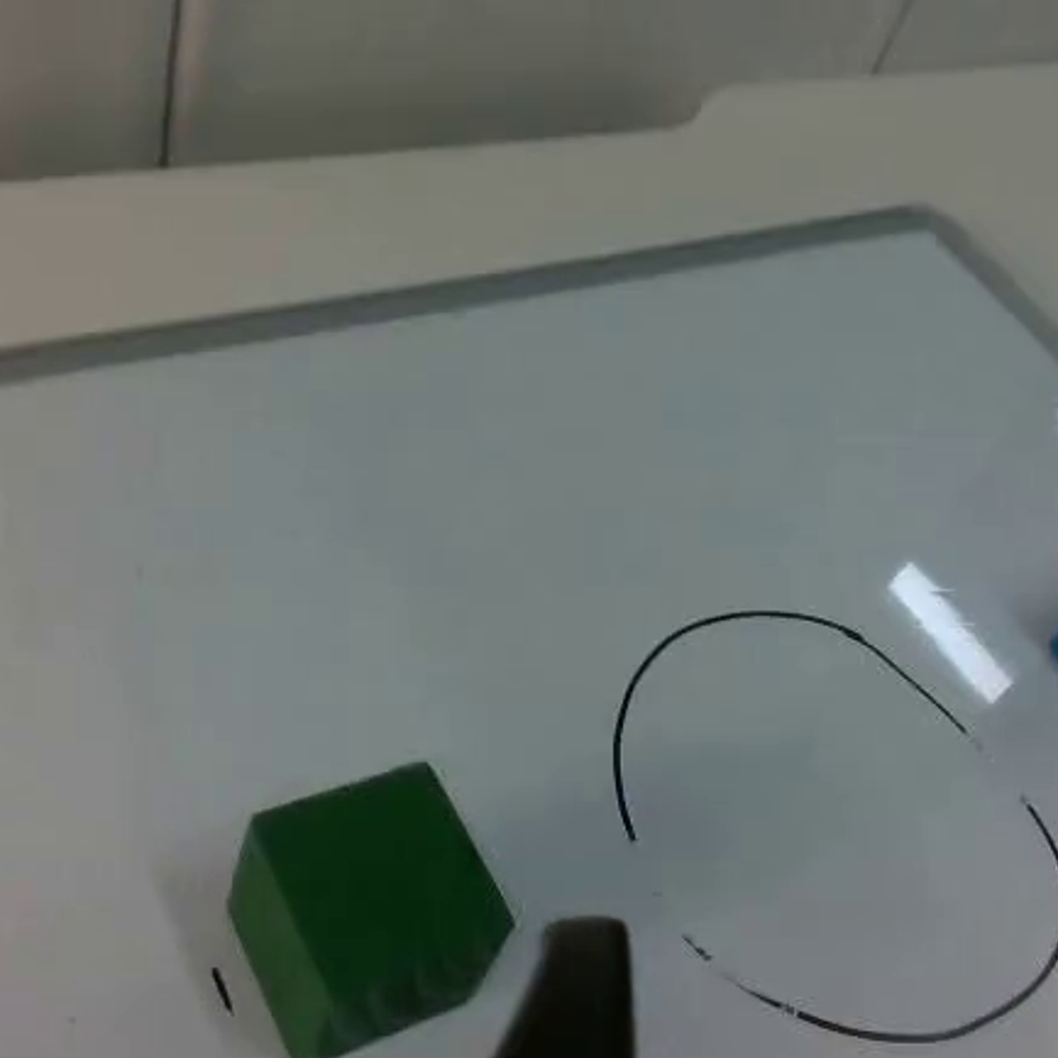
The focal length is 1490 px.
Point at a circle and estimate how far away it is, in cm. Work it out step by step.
Position in the image: (841, 856)
Opposite edges: (648, 657), (1004, 1013)
Size in the image = √((1004 − 648)² + (1013 − 657)²) = 503 px
Real size ≈ 15.2 cm
Depth = focal length × real size ÷ size in the image = 1490 × 15.2 ÷ 503 = 45.0 cm
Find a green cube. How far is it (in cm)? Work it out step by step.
Position in the image: (367, 910)
Opposite edges: (248, 955), (480, 858)
Size in the image = √((480 − 248)² + (955 − 858)²) = 251 px
Real size ≈ 6.5 cm
Depth = focal length × real size ÷ size in the image = 1490 × 6.5 ÷ 251 = 38.6 cm
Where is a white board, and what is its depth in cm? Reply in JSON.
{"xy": [96, 612], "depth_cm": 44.4}
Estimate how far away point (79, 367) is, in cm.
50.4
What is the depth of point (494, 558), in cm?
50.1
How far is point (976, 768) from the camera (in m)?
0.501
